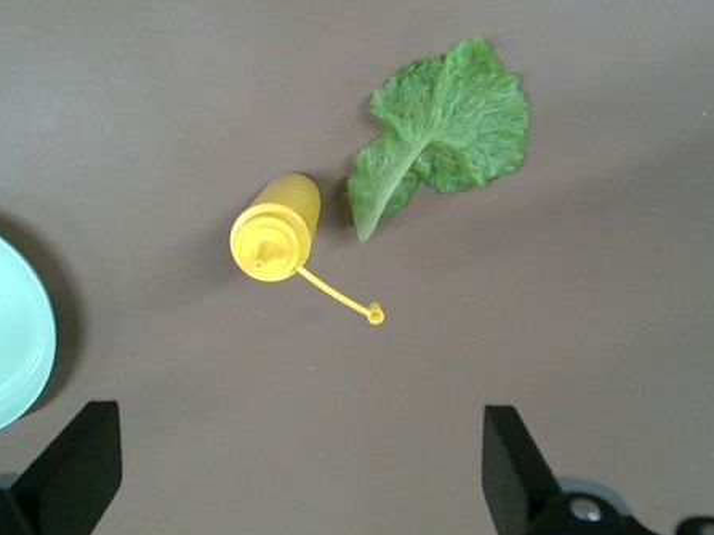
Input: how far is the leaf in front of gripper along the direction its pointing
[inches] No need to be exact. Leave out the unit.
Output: 12
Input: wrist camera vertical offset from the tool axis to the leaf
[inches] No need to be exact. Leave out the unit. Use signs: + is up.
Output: +3
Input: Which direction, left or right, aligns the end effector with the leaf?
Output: right
